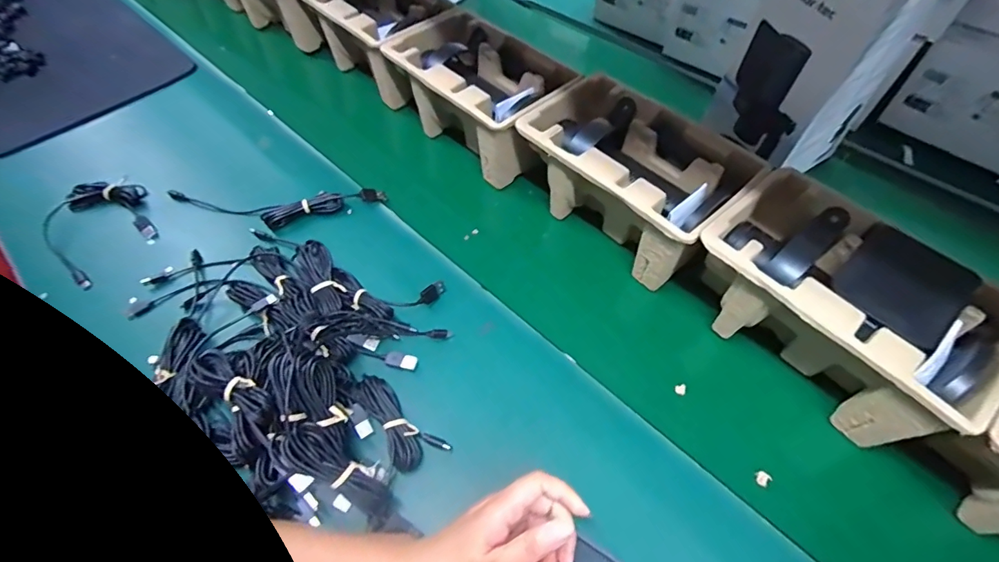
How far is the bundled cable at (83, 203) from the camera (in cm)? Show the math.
Opposite edges: (54, 255), (146, 188)
Actual size ≈ 13.3 cm
Size in pixels = sqrt((146 - 54)^2 + (255 - 188)^2) = 114 px
Focal length ≈ 460 px
Depth = focal length * actual size / size in pixels = 460 * 13.3 / 114 = 53.7 cm
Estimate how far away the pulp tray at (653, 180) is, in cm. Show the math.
Opposite edges: (518, 118), (694, 254)
Actual size ≈ 24.5 cm
Size in pixels = sqrt((694 - 518)^2 + (254 - 118)^2) = 222 px
Depth = focal length * actual size / size in pixels = 460 * 24.5 / 222 = 50.8 cm
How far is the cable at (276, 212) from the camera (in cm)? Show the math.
Opposite edges: (171, 198), (386, 197)
Actual size ≈ 25.6 cm
Size in pixels = sqrt((386 - 171)^2 + (198 - 197)^2) = 215 px
Depth = focal length * actual size / size in pixels = 460 * 25.6 / 215 = 54.8 cm
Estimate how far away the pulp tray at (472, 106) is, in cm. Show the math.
Opposite edges: (381, 46), (578, 76)
Actual size ≈ 25.7 cm
Size in pixels = sqrt((578 - 381)^2 + (76 - 46)^2) = 199 px
Depth = focal length * actual size / size in pixels = 460 * 25.7 / 199 = 59.4 cm
